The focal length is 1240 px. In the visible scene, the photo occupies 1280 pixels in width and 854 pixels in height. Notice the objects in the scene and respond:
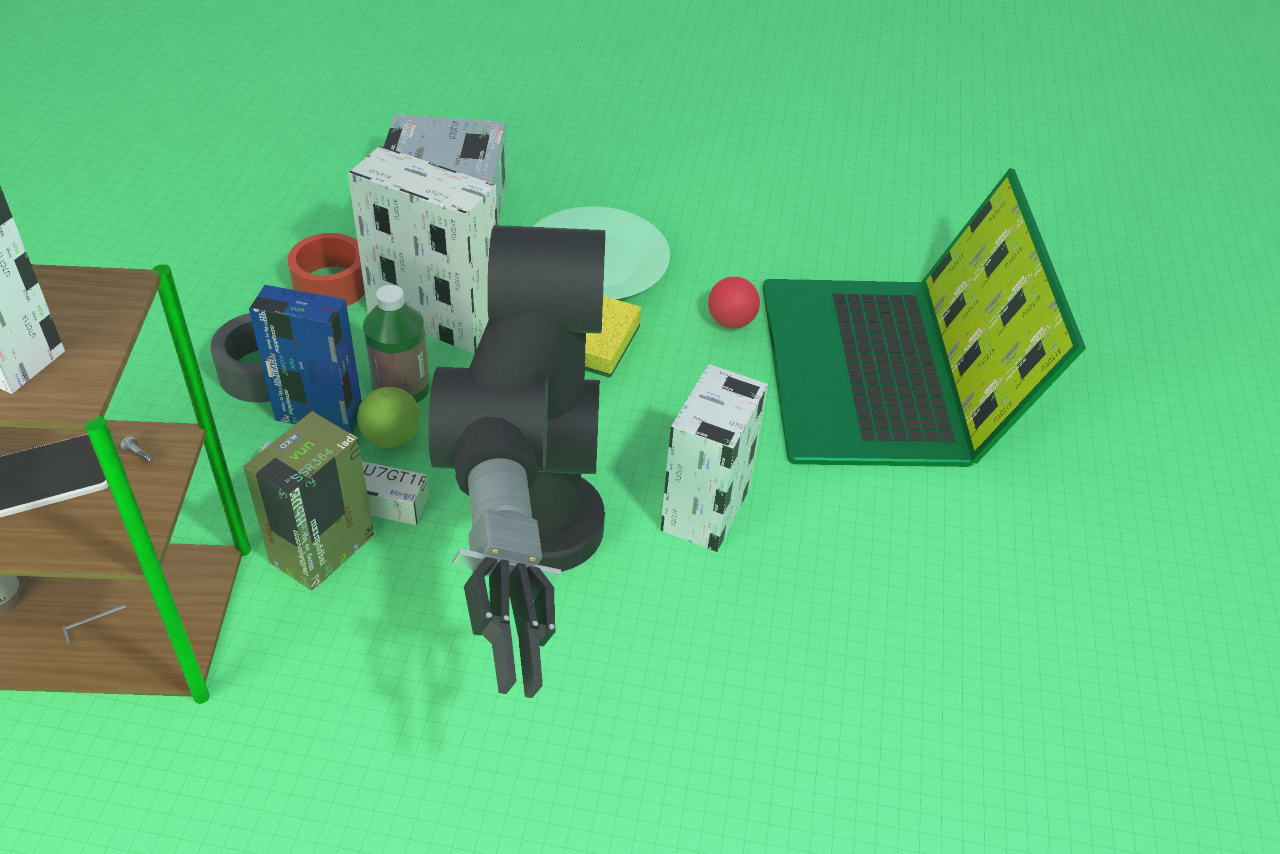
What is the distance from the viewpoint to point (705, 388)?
1282mm

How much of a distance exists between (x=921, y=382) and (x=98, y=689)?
0.980 metres

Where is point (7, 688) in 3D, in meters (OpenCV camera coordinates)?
(-0.605, 0.250, 1.188)

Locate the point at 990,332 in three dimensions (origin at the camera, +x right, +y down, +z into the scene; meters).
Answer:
(0.418, -0.113, 1.480)

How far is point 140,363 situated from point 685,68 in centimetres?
100.1

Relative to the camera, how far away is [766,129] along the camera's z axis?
6.306 feet

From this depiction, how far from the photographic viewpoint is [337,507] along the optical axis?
1.255 meters

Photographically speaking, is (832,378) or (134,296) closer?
(134,296)

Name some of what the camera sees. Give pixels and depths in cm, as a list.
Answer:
- box [310,499]: 120.7 cm

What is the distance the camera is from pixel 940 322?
1.593m

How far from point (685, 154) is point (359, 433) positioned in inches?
28.04

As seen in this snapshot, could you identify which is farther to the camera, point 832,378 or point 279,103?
point 279,103

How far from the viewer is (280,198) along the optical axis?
1.740 metres

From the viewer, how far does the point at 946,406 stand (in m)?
1.505

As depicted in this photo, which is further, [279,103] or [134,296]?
[279,103]

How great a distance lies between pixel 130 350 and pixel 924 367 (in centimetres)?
94.7

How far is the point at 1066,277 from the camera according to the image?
5.604 feet

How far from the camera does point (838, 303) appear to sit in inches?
64.01
